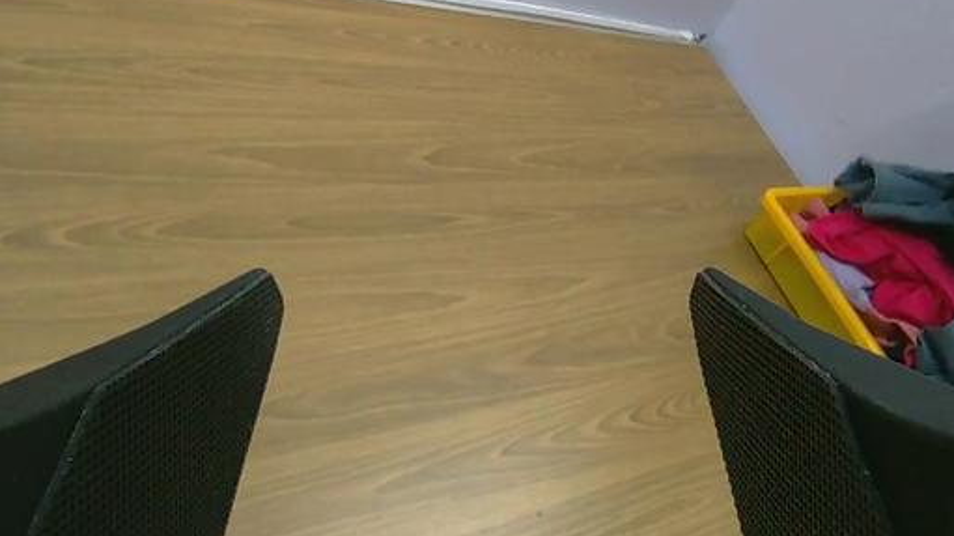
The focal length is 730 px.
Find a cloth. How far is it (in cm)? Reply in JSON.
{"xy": [923, 290], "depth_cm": 74.2}
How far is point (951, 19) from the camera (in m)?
0.850
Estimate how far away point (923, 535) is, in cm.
6.6
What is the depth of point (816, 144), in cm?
100.0
